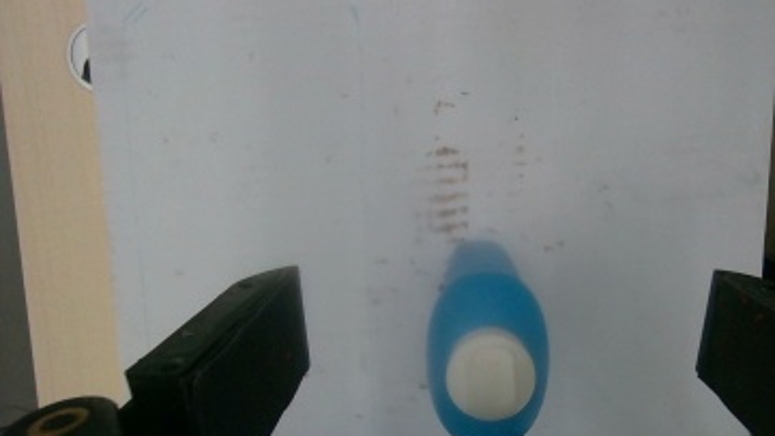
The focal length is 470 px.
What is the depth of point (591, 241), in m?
0.373
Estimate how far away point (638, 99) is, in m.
0.364
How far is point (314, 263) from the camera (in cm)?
36.3
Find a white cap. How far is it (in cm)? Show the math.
Pixel: (490, 376)
Opposite edges: (491, 327), (491, 419)
Apparent span = 419 - 327 = 92 px
Actual span ~ 3.4 cm
Distance = focal length * actual span / apparent span = 470 * 3.4 / 92 = 17.4 cm
